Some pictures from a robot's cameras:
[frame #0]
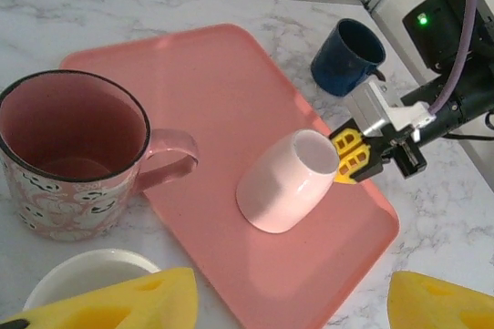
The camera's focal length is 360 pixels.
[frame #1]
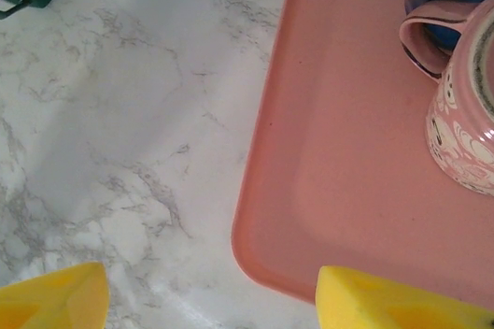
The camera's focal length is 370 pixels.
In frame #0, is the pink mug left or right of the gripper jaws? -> left
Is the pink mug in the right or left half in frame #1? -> right
